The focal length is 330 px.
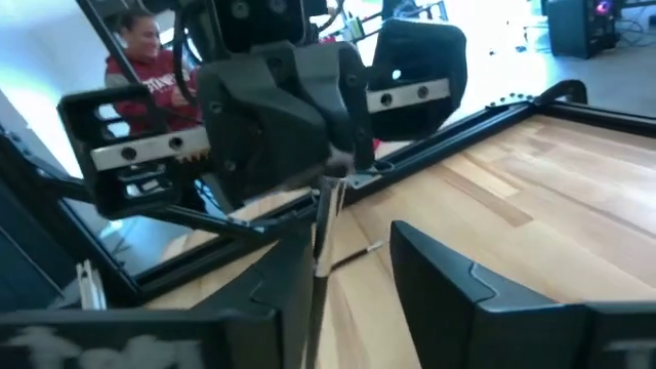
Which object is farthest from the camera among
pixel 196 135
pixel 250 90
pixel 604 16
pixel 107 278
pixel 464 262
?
pixel 604 16

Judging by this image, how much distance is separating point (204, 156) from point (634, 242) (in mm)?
357

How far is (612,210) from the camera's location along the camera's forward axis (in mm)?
325

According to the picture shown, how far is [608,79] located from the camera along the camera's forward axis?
228.6cm

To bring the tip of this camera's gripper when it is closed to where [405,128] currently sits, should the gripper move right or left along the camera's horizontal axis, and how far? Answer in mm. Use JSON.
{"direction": "right", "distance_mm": 32}

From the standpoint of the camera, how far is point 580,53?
9.025ft

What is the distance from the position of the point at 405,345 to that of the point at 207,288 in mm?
317

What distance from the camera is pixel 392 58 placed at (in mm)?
168

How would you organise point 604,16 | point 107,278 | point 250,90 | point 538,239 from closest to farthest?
point 250,90 < point 538,239 < point 107,278 < point 604,16

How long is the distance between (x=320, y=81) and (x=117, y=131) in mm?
93

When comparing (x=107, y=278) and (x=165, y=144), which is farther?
(x=107, y=278)

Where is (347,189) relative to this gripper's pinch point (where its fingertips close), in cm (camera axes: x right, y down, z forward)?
(2.5, -0.8, 42.5)

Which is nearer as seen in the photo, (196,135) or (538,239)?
(196,135)

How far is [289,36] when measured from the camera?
167 mm

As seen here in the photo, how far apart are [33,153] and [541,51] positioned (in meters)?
4.012

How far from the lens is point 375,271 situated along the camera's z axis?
15.10 inches

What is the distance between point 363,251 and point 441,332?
1.170 ft

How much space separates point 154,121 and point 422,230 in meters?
0.343

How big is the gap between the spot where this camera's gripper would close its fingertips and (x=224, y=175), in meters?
0.061

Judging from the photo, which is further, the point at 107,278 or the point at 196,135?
the point at 107,278

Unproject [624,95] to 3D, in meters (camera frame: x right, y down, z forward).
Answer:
(1.832, -0.531, 2.025)

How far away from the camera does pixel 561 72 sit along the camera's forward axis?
2686mm

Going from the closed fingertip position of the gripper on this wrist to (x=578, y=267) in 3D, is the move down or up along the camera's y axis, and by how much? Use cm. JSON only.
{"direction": "down", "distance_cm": 5.5}

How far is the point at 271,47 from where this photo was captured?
0.163 m

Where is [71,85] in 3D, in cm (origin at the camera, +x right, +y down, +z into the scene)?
(-256.6, -97.9, 333.5)

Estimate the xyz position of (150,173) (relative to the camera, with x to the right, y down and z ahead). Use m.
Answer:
(-0.078, -0.004, 0.148)

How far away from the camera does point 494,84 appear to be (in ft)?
9.977
